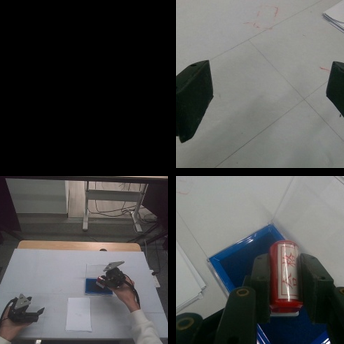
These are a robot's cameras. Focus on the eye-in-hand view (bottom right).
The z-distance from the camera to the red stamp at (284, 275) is 9.0 centimetres.
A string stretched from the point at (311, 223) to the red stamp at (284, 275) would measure 14.1 centimetres.
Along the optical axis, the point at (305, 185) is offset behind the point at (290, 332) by 9.3 centimetres.
